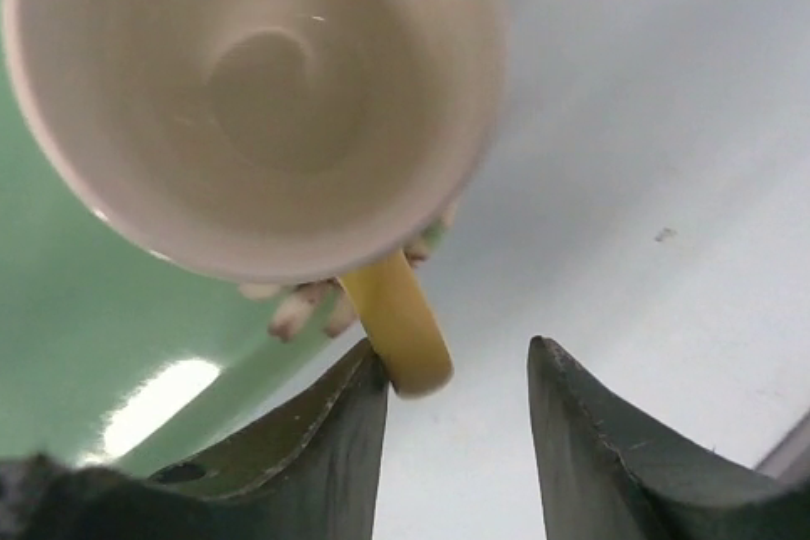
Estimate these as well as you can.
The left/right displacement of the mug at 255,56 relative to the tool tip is 0.060 metres to the left.
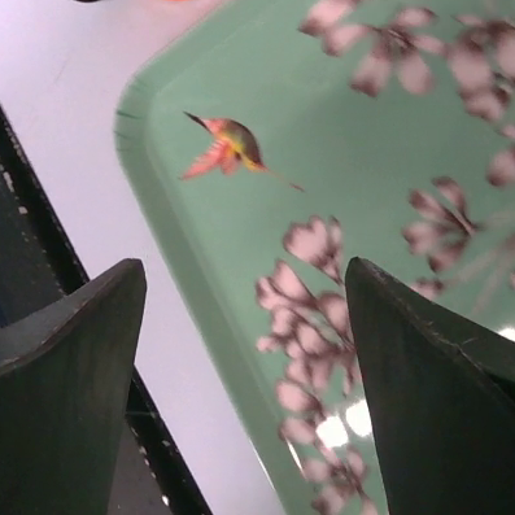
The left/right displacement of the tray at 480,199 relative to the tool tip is 0.111 metres to the right.
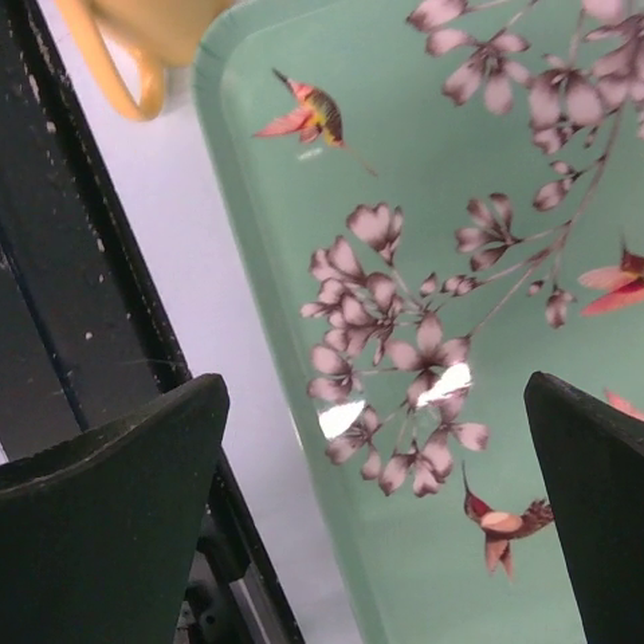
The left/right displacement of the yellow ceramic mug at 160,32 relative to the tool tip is 0.112 metres to the left.
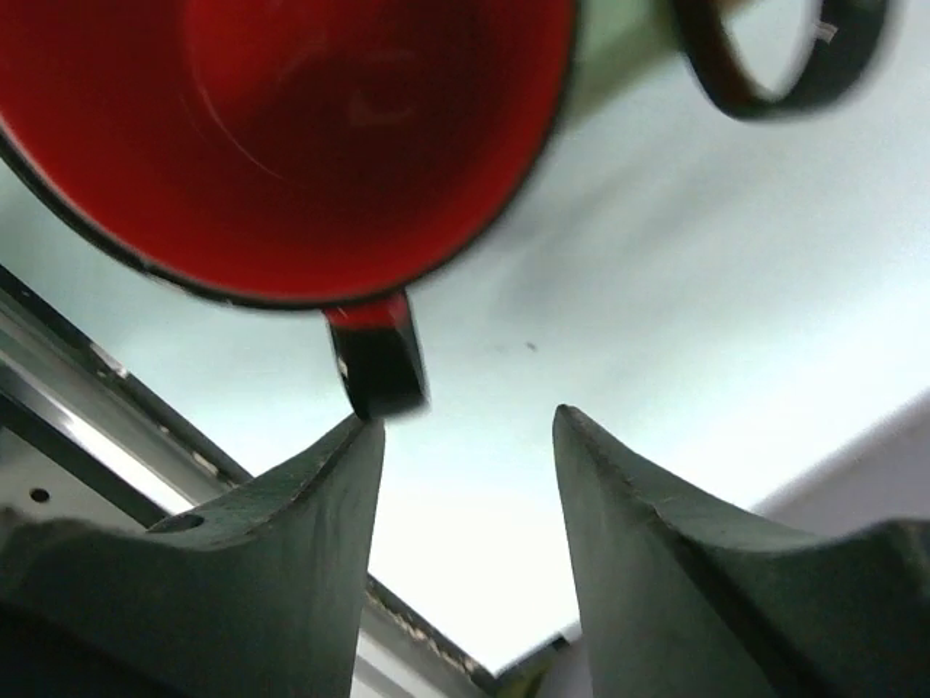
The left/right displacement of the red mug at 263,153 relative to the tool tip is 0.056 metres to the left.
